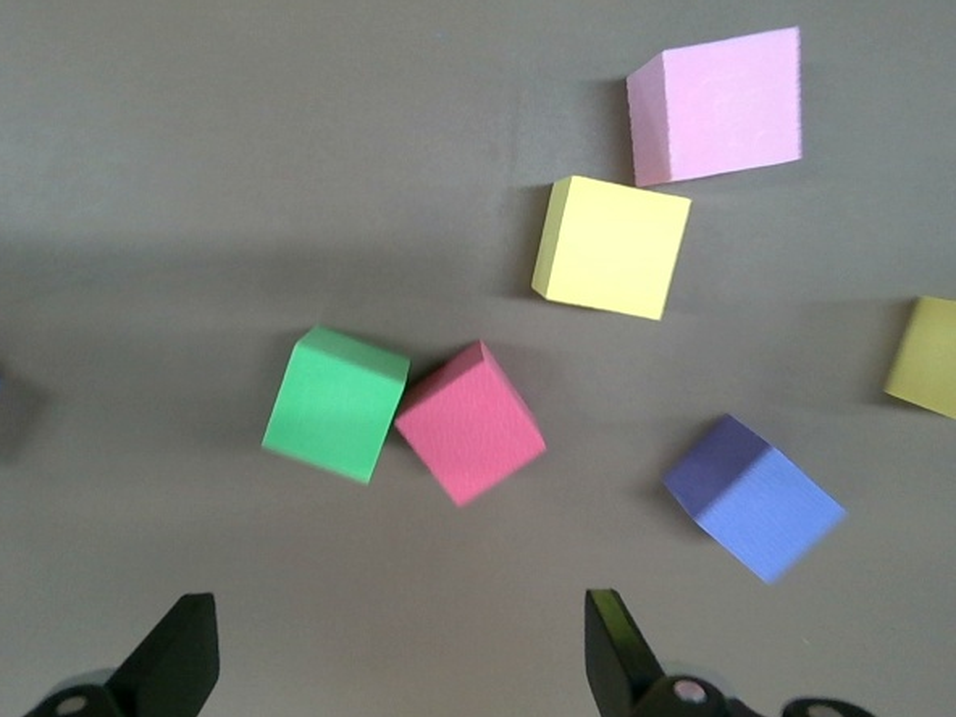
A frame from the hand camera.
If the green block at (344, 383) and the yellow foam cube at (609, 246) were packed into a tray keeping their left-to-right order from the photo, which end would the green block at (344, 383) go in, right or left? Answer: left
Exchanging the yellow foam cube at (609, 246) with the green block at (344, 383), does the green block at (344, 383) travel toward the image's left or right side? Answer: right
